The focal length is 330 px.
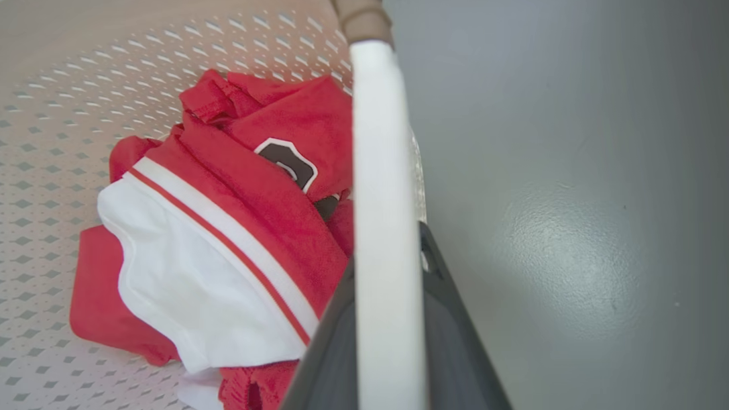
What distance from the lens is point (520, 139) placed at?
0.187 metres

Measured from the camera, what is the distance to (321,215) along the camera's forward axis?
182 mm

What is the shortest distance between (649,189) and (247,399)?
242 mm

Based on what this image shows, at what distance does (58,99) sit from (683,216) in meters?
0.349

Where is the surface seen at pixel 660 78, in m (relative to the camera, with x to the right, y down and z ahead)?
(0.161, -0.069, 0.164)

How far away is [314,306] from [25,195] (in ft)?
0.630

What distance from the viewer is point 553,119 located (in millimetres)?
181

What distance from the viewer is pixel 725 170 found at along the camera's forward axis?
0.161 meters

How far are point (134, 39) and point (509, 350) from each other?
0.250m

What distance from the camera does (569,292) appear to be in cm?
17.8

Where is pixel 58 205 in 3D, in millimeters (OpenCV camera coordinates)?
(-198, 0, 213)

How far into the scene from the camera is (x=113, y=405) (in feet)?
0.639

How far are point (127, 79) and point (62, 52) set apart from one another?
3.1cm

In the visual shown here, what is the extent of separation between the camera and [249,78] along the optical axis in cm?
16.7

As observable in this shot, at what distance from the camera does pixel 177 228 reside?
0.172 meters

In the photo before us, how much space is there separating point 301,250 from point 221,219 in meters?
0.042

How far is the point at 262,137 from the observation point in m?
0.174

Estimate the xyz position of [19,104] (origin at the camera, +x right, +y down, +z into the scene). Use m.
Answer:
(-0.183, -0.053, 0.172)
